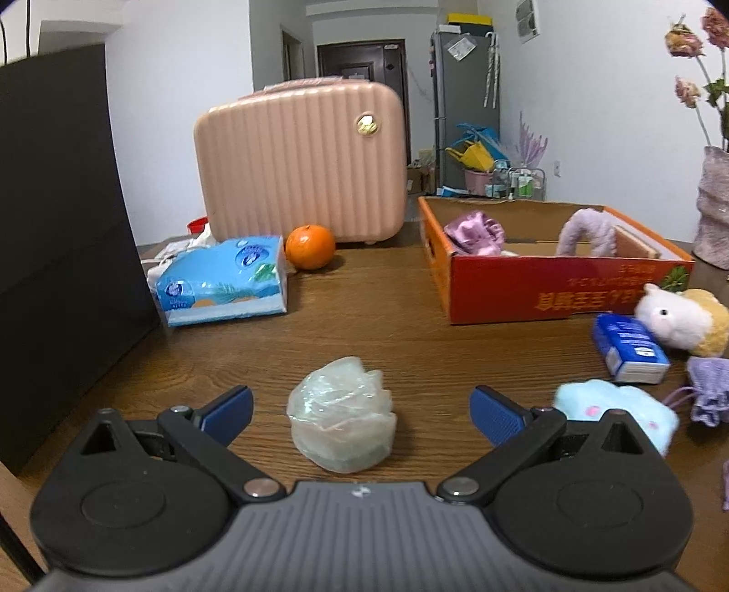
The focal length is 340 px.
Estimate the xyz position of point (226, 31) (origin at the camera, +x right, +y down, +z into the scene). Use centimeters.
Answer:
(-107.8, -216.2, 188.6)

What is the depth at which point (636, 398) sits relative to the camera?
16.0 centimetres

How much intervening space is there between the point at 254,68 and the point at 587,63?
232.9cm

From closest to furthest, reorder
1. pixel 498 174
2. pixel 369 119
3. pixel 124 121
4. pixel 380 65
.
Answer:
pixel 369 119, pixel 498 174, pixel 124 121, pixel 380 65

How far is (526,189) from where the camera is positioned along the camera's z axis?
1.752 meters

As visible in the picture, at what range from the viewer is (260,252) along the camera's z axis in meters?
0.345

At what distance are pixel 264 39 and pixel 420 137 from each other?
266.1 centimetres

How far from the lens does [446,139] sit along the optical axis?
2.649 meters

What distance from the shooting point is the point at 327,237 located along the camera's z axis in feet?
1.403

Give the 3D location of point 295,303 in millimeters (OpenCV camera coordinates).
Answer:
(-74, -2, 370)

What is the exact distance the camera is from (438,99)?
251.1 cm

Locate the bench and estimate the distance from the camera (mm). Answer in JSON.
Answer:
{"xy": [387, 328], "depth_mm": 317}

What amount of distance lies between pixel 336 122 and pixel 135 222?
3.349 meters

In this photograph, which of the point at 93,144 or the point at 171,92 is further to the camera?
the point at 171,92

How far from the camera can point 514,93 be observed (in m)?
2.050

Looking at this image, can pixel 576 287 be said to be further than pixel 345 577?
Yes

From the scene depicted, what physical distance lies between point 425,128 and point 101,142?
4703mm

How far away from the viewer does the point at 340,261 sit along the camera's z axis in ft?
1.502

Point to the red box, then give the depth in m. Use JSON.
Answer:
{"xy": [560, 286], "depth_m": 0.283}
